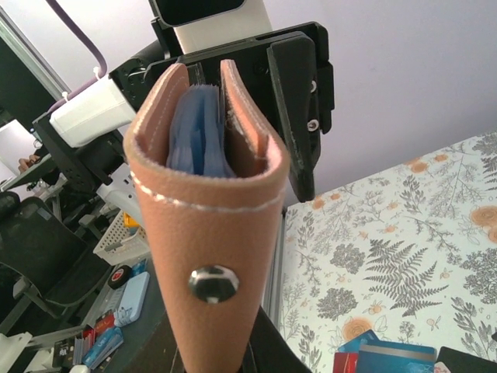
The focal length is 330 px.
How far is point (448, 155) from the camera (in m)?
0.61
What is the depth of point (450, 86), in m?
0.61
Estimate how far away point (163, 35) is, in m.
0.25
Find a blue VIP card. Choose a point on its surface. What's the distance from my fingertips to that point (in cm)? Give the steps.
Where the fingertips would meet: at (218, 308), depth: about 9.5 cm
Blue VIP card: at (351, 347), depth: about 44.5 cm
Ahead = object depth - fingertip depth = 44.5 - 9.5 = 35.0 cm
Right of the fingertips: about 18.6 cm
Down from the fingertips: about 17.9 cm
Total distance = sqrt(ahead^2 + right^2 + down^2) = sqrt(35.0^2 + 18.6^2 + 17.9^2) = 43.5 cm
